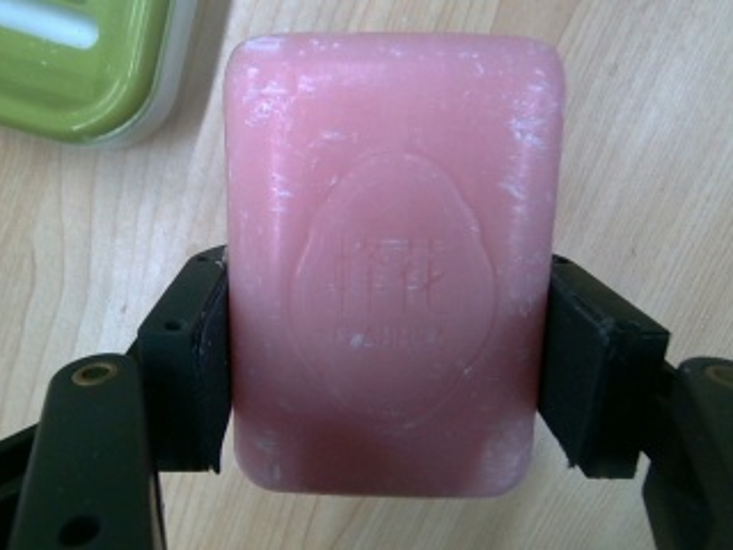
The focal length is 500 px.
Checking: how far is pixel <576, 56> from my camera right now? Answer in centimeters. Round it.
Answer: Close to 16 centimeters.
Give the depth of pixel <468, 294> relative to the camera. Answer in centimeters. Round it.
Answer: Depth: 7 centimeters.
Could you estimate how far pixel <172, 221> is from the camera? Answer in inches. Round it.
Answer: Estimated at 6 inches.
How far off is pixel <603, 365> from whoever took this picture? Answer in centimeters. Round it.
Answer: 7 centimeters from the camera.
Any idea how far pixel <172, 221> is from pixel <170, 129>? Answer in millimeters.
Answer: Roughly 30 millimeters in a straight line.
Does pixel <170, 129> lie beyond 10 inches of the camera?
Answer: No.
